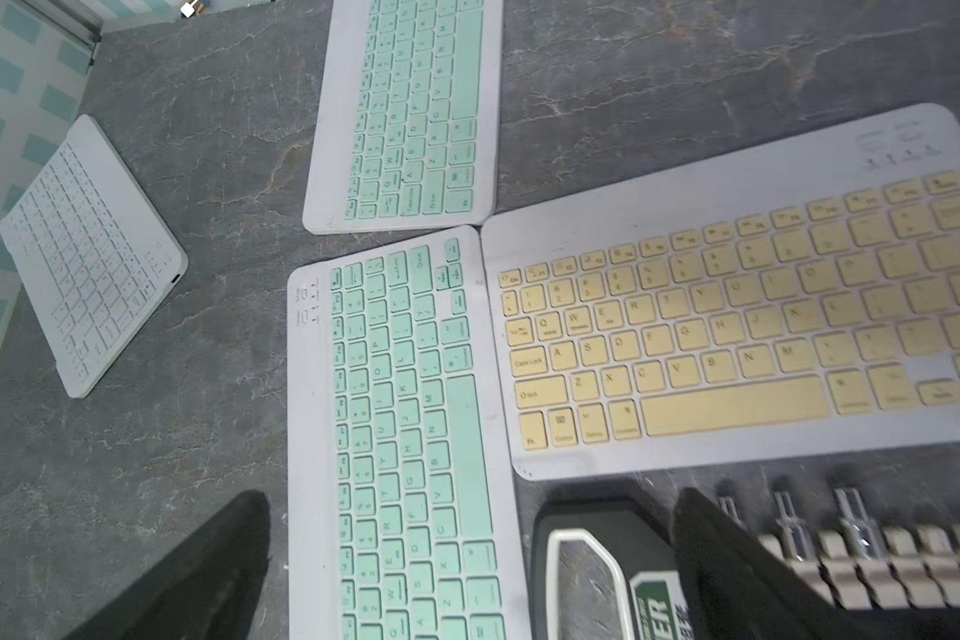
Tell me the along-axis distance from the gripper's tips to the black peg holder near <958, 636>. (Unit: m)

around 0.028 m

Is the yellow keypad near <753, 313> beyond where the jaws end up after a 0.2 m advance along their pointing direction? Answer yes or no.

no

Is the black peg holder near <958, 636> higher or lower than the gripper's aim point in the wrist camera, and by what distance? (Unit: m)

0.100 m down

left or right of the jaws: the yellow keypad near <753, 313>

right

Horizontal alignment with the black peg holder near <958, 636> requires moving which way, left or right?

right

